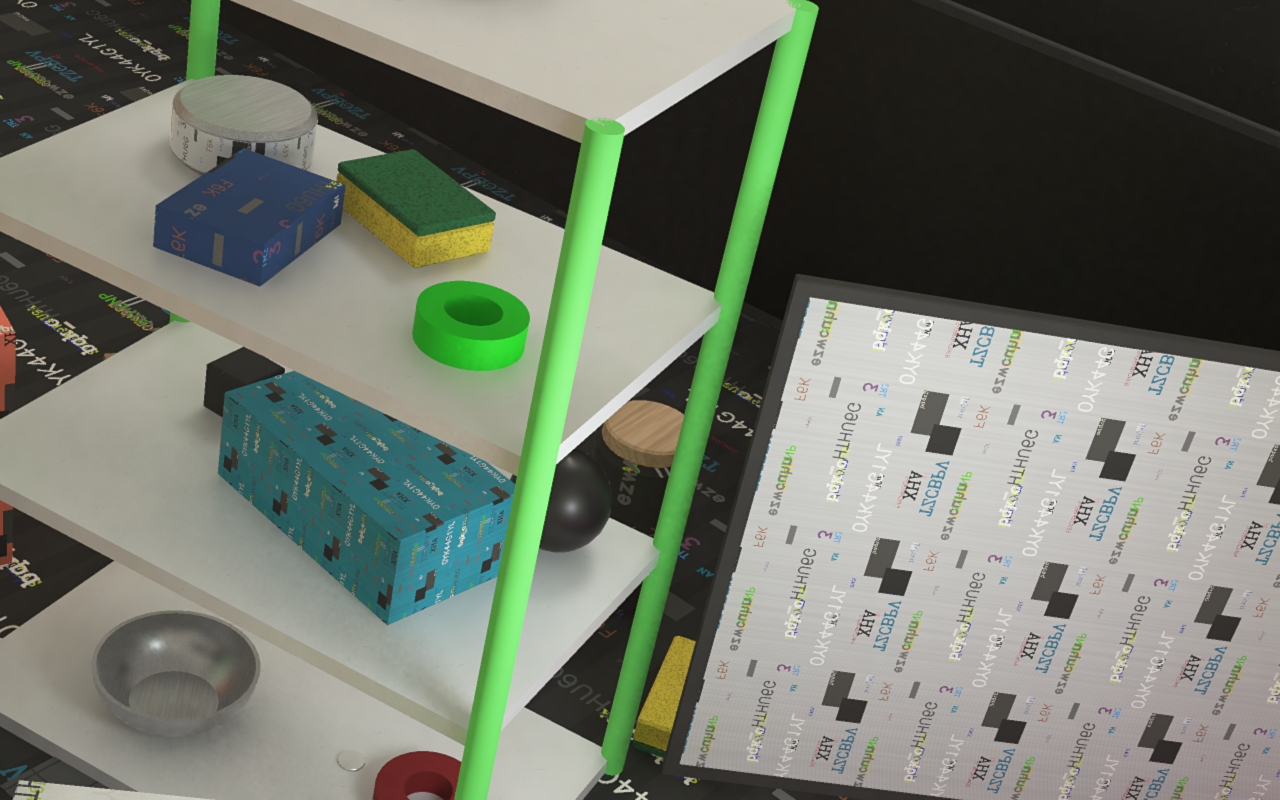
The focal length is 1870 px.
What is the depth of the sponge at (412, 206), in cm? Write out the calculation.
True span ~ 9.3 cm
Edges: (352, 160), (474, 254)
Apparent span = sqrt((474 - 352)**2 + (254 - 160)**2) = 154 px
Depth = focal length * true span / apparent span = 1870 * 9.3 / 154 = 112.9 cm
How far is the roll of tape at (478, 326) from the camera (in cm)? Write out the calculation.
True span ~ 5.9 cm
Edges: (415, 315), (526, 336)
Apparent span = sqrt((526 - 415)**2 + (336 - 315)**2) = 113 px
Depth = focal length * true span / apparent span = 1870 * 5.9 / 113 = 97.6 cm
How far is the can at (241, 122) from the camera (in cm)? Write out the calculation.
True span ~ 8.5 cm
Edges: (171, 126), (317, 119)
Apparent span = sqrt((317 - 171)**2 + (126 - 119)**2) = 146 px
Depth = focal length * true span / apparent span = 1870 * 8.5 / 146 = 108.9 cm
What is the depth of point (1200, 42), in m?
1.502
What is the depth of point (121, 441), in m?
1.177
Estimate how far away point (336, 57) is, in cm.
213.3
